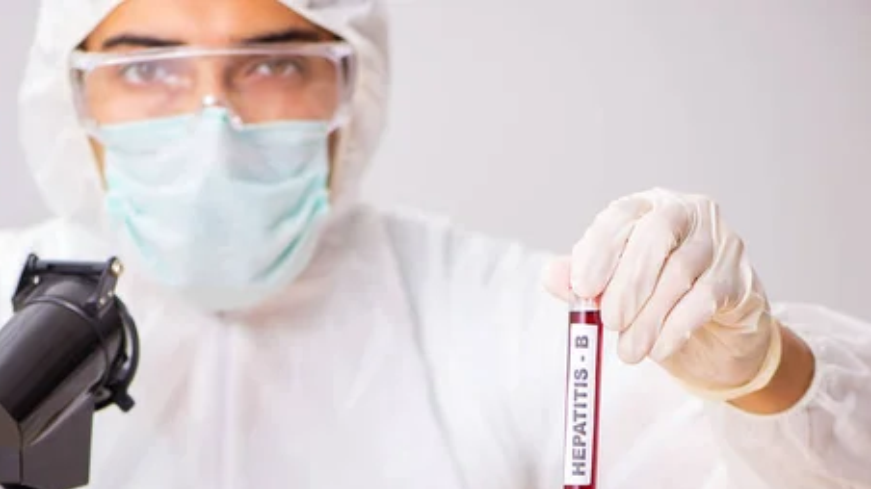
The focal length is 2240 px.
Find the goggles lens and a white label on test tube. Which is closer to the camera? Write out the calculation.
Goggles lens: pixel (216, 83), depth ≈ 131.4 cm
White label on test tube: pixel (580, 403), depth ≈ 101.8 cm
Depths: 101.8 < 131.4
Closer to the camera: white label on test tube
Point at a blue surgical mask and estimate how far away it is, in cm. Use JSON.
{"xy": [218, 203], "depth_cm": 128.8}
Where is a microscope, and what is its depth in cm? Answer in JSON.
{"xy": [37, 447], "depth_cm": 105.2}
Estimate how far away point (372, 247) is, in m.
1.436
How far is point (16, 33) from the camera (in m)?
1.422
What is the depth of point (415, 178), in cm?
150.5
